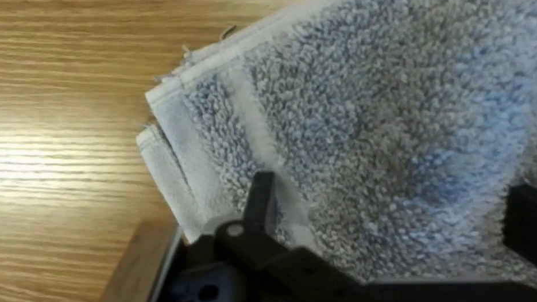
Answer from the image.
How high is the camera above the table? 6.6 inches
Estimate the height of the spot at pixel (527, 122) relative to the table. 0.0 inches
